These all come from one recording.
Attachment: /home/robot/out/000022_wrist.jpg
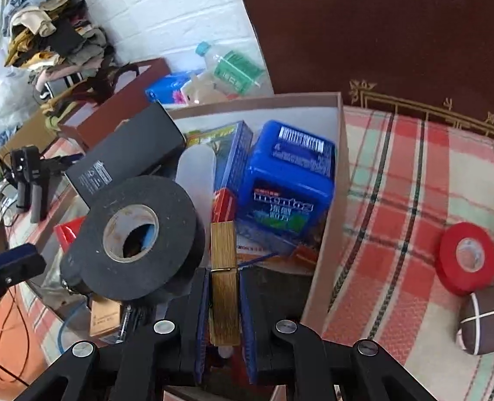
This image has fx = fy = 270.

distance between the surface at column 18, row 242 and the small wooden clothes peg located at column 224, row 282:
64.0 centimetres
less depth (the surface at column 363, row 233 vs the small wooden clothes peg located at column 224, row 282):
the small wooden clothes peg located at column 224, row 282
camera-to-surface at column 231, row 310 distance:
11.3 centimetres
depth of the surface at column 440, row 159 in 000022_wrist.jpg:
27.7 centimetres
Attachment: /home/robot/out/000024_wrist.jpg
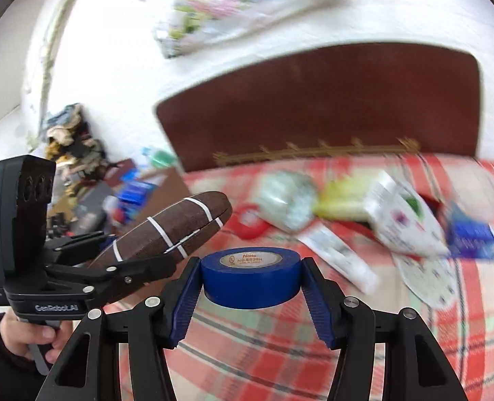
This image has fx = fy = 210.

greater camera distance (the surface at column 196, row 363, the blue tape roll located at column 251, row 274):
the surface at column 196, row 363
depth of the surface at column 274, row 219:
30.5 centimetres
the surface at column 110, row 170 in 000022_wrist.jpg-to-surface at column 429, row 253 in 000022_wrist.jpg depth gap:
3.3 centimetres
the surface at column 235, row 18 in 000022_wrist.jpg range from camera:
41.3 centimetres
